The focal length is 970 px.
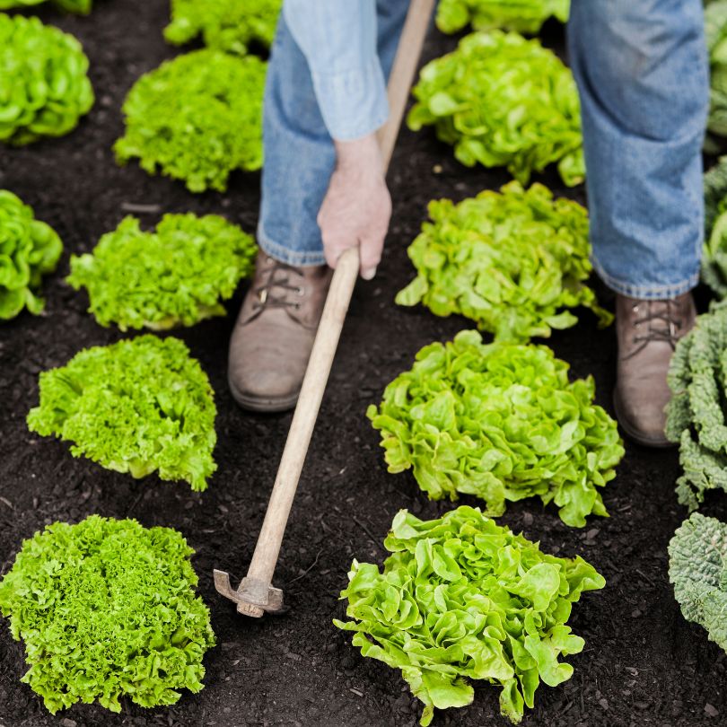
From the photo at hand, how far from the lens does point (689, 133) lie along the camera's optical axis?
9.71 ft

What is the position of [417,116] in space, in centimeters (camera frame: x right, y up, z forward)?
(23, 103, 404)

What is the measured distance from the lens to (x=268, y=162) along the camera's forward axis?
3.22 meters

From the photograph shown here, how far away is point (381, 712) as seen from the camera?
8.55ft

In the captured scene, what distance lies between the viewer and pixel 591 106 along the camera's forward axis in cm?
303

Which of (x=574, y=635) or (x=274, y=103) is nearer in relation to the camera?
(x=574, y=635)

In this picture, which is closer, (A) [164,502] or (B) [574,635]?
(B) [574,635]

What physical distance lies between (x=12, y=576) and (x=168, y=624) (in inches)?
18.0

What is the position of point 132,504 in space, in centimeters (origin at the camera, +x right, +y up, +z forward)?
(-72, -44, 303)

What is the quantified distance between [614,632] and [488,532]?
49cm

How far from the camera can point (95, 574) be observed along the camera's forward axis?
8.44 feet

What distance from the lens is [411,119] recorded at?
13.3ft

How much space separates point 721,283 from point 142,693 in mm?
2312

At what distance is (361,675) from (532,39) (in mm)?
3100

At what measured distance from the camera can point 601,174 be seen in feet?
10.0

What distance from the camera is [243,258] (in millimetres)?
3479

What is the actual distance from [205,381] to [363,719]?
1152mm

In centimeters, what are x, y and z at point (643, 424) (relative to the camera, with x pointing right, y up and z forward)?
(90, -19, 311)

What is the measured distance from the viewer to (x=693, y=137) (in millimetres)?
2971

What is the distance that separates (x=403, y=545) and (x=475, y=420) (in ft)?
1.47

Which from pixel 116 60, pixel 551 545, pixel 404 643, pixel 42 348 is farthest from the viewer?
pixel 116 60

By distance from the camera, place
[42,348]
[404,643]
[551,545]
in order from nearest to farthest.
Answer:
[404,643], [551,545], [42,348]

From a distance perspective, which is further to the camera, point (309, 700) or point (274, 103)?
point (274, 103)
